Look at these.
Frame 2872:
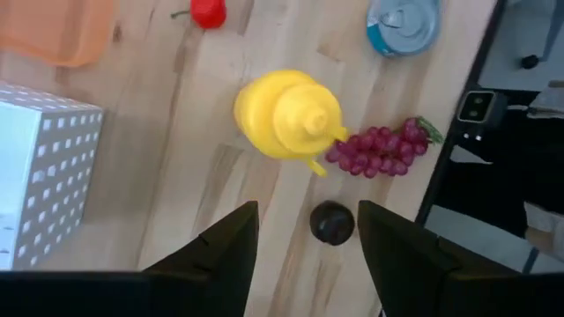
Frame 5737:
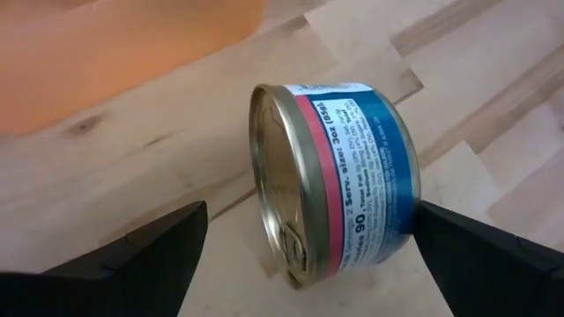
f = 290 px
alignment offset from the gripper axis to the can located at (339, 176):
right: 7 millimeters, up: 21 millimeters
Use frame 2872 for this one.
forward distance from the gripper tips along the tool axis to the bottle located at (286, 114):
80 millimeters
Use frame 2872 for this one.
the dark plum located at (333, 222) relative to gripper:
right: 50 millimeters, down: 136 millimeters, forward: 210 millimeters
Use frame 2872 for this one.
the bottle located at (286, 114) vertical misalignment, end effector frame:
up: 22 millimeters
